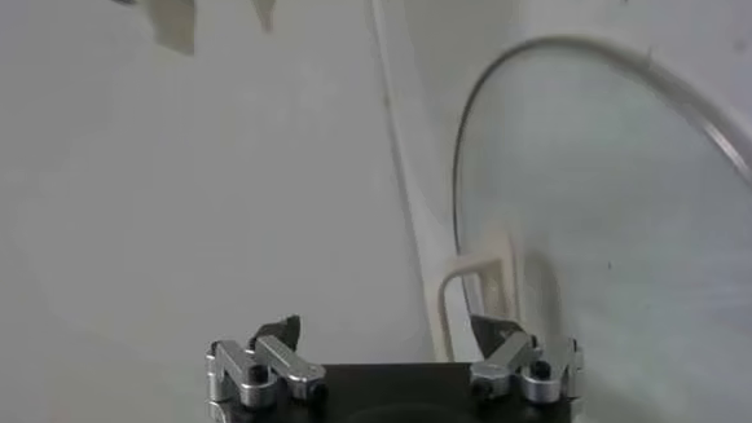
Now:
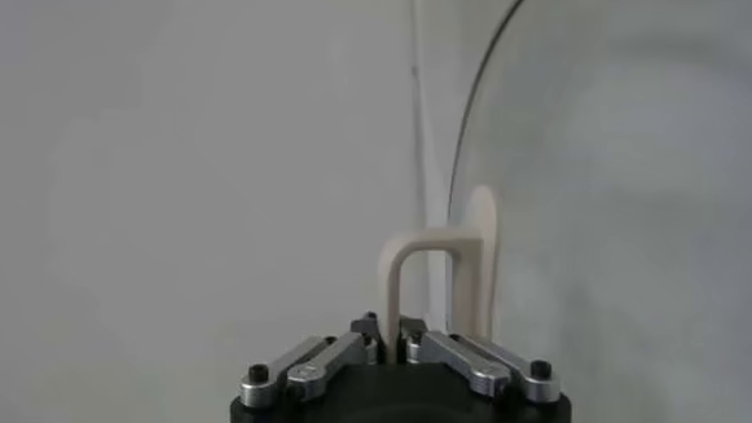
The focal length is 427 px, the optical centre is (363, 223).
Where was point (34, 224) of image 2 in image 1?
[57, 286]
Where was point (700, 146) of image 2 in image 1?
[593, 196]
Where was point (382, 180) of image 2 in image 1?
[370, 206]
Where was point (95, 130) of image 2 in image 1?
[103, 194]
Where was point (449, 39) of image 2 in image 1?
[412, 82]
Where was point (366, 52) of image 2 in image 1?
[341, 93]
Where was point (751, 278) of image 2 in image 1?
[635, 294]
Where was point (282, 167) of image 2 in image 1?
[278, 206]
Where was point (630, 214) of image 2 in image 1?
[560, 243]
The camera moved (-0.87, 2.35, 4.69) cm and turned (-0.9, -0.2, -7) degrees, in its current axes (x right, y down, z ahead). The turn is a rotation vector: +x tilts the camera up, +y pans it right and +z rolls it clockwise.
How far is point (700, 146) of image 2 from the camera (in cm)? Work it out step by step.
Same point in image 1: (593, 196)
Lens distortion: small
Corrected for the turn = (593, 196) rotated by (0.9, 0.2, 7) degrees = (597, 218)
Shift in x = 597 - 700 = -103 px
Pixels from centre = 597 - 363 = 234 px
Depth = (focal length * move right - pixels from centre * move ahead) / shift = (427 * (-0.87) - 234 * 4.69) / (-103) = (-371.49 - 1097.46) / (-103) = -1468.95 / (-103) = 14.3 cm
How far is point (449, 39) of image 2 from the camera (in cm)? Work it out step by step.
Same point in image 1: (412, 82)
Lens distortion: small
Corrected for the turn = (412, 82) rotated by (0.9, 0.2, 7) degrees = (431, 82)
Shift in y = 82 - 39 = 43 px
Pixels from centre = 82 - 223 = -141 px
Depth = (focal length * move down - pixels from centre * move ahead) / shift = (427 * 2.35 - (-141) * 4.69) / 43 = (1003.45 - (-661.29)) / 43 = 1664.74 / 43 = 38.7 cm
